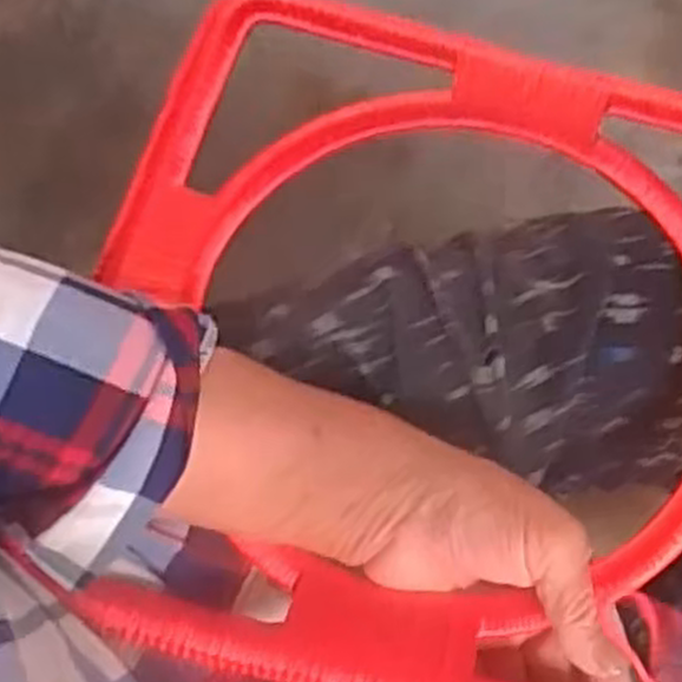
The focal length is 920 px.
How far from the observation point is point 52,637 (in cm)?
33.5

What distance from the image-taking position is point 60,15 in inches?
45.12

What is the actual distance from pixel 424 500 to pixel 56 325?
0.149 m

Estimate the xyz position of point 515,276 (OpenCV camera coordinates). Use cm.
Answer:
(8.3, -2.9, 43.7)

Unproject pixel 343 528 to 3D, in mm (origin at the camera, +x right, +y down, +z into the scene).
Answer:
(1, 75, 364)

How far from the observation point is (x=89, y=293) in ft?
1.208

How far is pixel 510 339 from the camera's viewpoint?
425mm

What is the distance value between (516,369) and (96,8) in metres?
0.862

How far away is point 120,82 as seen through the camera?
3.562 feet

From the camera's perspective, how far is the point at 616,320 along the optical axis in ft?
1.409

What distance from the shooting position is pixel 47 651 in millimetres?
328

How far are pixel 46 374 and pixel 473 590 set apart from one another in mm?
184

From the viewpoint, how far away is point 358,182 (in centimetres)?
97.7

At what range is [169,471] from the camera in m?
0.352

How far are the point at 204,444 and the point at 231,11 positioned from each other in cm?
24.8

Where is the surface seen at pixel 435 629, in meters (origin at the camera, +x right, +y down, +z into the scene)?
(0.039, 0.119, 0.365)

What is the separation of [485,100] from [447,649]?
274 millimetres

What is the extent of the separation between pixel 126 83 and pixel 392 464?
2.706ft
